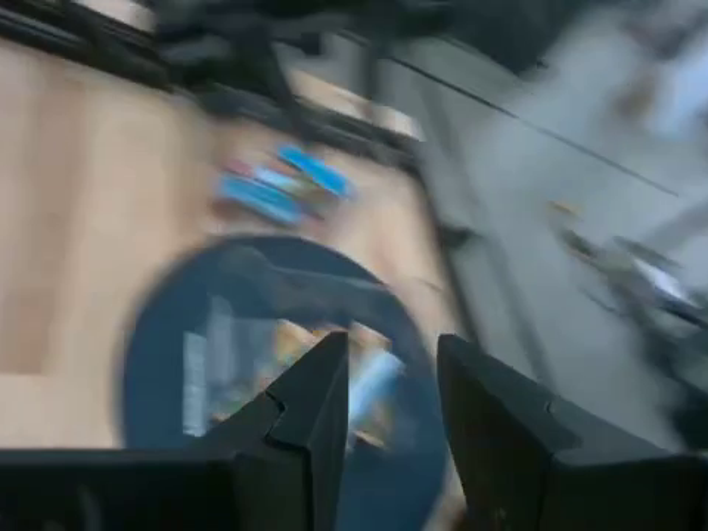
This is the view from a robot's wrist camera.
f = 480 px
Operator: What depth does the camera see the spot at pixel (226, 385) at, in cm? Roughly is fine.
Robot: About 46 centimetres from the camera.
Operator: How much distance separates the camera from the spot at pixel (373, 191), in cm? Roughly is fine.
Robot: Roughly 77 centimetres from the viewpoint.
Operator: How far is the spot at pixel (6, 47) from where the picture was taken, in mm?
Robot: Estimated at 540 millimetres.
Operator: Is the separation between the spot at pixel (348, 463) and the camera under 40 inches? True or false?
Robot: True.
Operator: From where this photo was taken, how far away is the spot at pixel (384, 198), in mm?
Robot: Depth: 776 millimetres.
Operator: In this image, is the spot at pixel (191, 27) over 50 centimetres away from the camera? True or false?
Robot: False.
